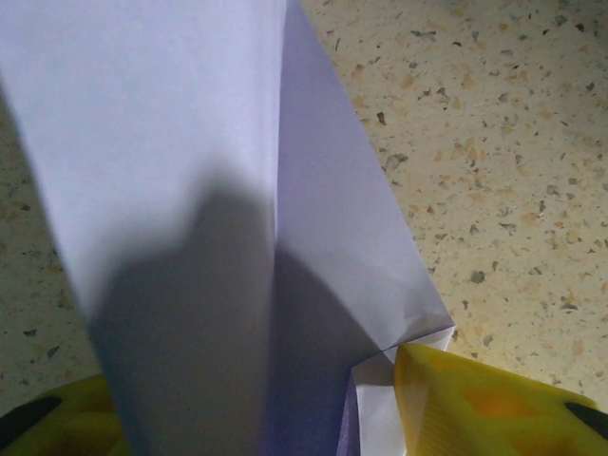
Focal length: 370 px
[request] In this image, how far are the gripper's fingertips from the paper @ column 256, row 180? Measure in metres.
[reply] 0.048
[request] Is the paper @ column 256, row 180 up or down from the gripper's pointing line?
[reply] up
